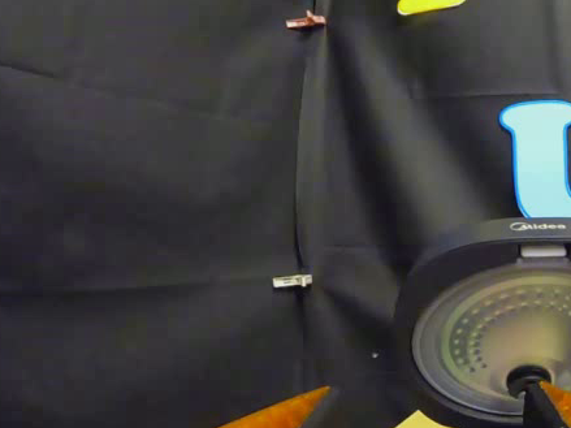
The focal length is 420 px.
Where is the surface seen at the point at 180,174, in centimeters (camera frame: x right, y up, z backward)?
(-22.2, 8.6, -83.9)

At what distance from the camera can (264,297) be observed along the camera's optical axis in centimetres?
97.5

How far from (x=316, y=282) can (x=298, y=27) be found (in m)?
0.77

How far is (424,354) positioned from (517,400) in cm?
11.3

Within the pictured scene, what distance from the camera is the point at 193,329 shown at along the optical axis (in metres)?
0.84

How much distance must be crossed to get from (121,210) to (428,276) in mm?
629

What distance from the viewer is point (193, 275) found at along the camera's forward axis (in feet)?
2.79

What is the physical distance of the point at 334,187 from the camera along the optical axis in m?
1.03

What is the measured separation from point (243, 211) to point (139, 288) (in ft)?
1.02

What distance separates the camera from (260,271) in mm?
970

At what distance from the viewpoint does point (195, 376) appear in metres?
0.83

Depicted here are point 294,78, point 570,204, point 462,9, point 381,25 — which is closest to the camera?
point 570,204

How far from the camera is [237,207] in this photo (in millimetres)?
933

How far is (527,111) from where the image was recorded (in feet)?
2.34

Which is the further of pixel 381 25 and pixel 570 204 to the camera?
pixel 381 25

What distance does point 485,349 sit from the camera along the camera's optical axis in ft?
1.06

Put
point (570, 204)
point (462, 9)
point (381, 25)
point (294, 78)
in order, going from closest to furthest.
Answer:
point (570, 204)
point (462, 9)
point (381, 25)
point (294, 78)

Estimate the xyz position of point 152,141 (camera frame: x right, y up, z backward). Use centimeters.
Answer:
(-27.3, 15.4, -79.2)

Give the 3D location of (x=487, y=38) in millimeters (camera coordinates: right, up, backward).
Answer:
(415, 449, -761)

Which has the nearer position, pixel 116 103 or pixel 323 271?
pixel 116 103

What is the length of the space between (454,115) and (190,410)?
0.94 metres

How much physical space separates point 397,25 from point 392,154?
37.5 centimetres
